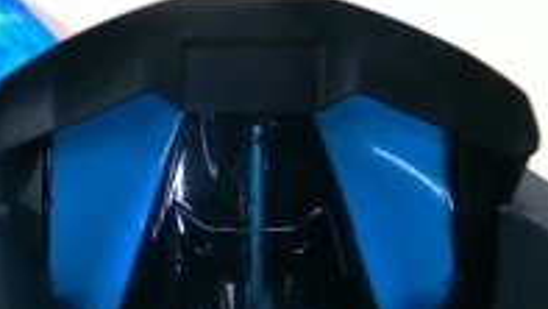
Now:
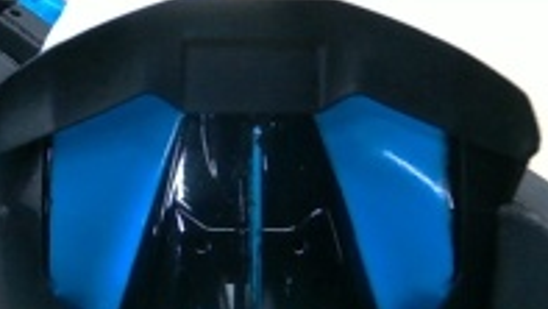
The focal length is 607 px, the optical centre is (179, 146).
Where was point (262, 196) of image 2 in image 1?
moved
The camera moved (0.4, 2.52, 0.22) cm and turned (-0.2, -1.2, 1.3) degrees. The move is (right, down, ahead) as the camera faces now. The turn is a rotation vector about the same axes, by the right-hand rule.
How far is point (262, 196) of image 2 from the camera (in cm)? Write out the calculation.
Same point in image 1: it moved, so can't triangulate
Depth ≈ 7.6 cm
